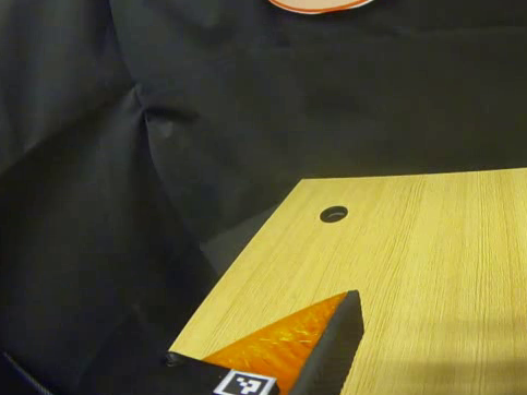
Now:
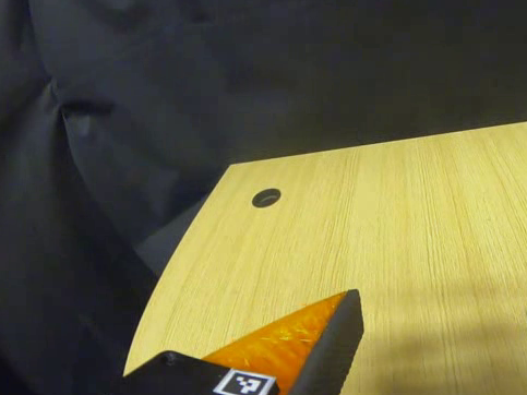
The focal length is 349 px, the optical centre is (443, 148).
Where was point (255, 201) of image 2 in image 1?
[322, 216]
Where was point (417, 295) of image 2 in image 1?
[460, 315]
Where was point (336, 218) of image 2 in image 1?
[397, 239]
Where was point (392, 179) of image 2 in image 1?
[452, 207]
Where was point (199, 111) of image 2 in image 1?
[276, 129]
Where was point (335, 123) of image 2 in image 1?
[404, 151]
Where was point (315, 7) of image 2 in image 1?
[393, 44]
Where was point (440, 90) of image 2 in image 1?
[505, 127]
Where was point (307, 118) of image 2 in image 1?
[378, 144]
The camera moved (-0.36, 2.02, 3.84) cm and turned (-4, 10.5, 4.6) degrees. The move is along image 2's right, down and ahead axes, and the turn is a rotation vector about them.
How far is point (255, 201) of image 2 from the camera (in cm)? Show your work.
Match in image 1: (322, 216)
Lens distortion: too large to triangulate
Estimated depth ≈ 49.7 cm
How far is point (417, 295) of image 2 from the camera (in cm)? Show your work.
Match in image 1: (460, 315)
Lens distortion: too large to triangulate
Estimated depth ≈ 33.9 cm
